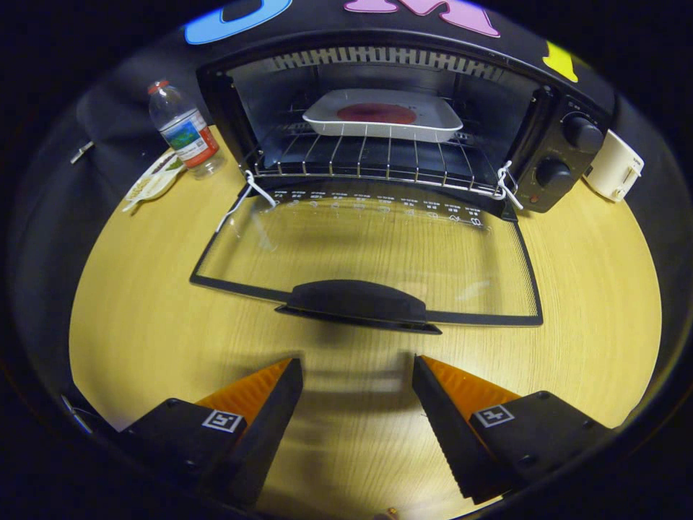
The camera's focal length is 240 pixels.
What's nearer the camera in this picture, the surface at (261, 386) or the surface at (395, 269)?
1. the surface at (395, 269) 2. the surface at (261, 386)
2
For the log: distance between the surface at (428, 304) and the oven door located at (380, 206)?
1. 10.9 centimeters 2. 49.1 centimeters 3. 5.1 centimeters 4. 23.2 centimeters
1
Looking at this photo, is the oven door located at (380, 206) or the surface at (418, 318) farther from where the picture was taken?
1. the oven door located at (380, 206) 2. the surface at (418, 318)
1
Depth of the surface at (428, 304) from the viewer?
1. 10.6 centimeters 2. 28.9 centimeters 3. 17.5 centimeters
3
